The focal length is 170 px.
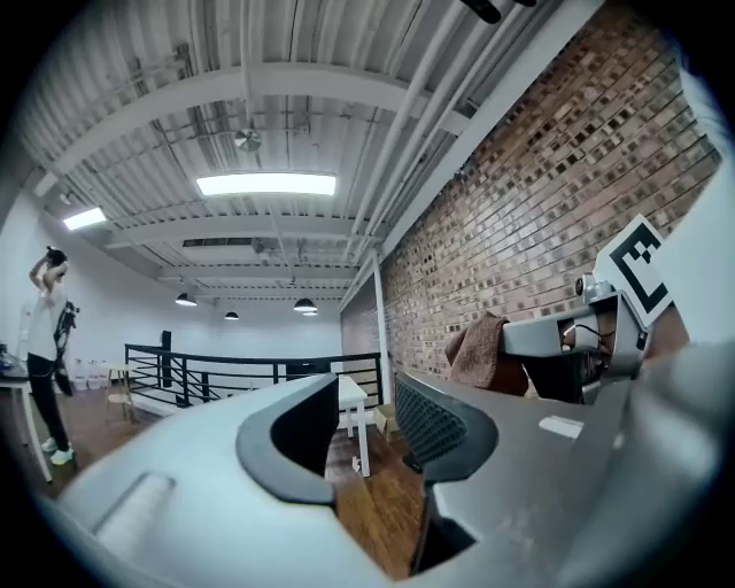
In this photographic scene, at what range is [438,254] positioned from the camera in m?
1.46

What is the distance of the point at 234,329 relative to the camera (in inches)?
195.74

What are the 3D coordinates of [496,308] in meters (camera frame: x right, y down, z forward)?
(0.798, 0.121, 0.921)

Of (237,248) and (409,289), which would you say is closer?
(409,289)

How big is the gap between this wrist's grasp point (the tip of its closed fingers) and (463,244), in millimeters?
1333

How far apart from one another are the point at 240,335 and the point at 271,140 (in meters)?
5.84

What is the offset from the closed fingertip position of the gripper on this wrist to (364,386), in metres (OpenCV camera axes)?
(-0.066, 2.161, 3.506)

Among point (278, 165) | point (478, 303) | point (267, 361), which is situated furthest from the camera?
point (267, 361)

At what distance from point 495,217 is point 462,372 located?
1.16 meters

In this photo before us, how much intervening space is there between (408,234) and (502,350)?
1996mm

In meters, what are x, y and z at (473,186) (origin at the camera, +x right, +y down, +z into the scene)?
(0.760, -0.730, 1.018)

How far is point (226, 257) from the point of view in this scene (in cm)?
261.7

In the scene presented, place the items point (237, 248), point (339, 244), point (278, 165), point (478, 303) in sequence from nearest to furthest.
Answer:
point (478, 303) → point (278, 165) → point (237, 248) → point (339, 244)

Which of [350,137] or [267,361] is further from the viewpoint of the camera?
[267,361]

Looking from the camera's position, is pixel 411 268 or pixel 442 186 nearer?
pixel 442 186

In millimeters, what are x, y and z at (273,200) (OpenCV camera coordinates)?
(-1257, -1194, 2027)

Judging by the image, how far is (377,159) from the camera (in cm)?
161.5

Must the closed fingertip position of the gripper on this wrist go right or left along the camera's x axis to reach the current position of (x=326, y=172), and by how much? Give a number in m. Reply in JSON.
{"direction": "left", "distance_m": 0.318}

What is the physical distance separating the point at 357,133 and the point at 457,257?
1467 mm

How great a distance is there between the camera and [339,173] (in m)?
1.78

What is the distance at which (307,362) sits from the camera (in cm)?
214.4

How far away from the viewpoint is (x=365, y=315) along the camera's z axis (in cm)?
366.2

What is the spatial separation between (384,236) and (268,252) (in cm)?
202.1

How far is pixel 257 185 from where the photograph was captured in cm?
113.4

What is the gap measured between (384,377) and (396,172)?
2380mm

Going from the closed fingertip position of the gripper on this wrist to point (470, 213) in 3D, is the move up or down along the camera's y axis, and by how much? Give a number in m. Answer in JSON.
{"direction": "up", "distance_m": 0.600}

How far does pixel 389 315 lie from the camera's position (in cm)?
245.0
